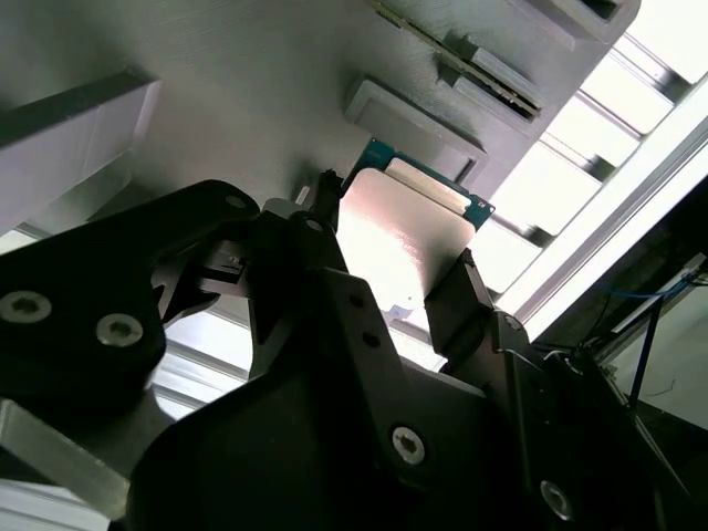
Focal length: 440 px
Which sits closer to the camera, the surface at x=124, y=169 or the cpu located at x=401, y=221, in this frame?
The cpu located at x=401, y=221.
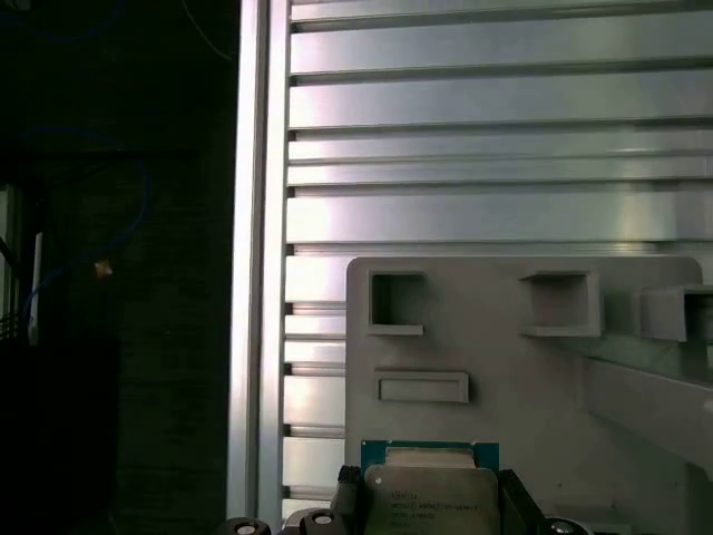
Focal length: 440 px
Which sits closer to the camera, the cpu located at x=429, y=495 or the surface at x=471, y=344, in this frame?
The cpu located at x=429, y=495.
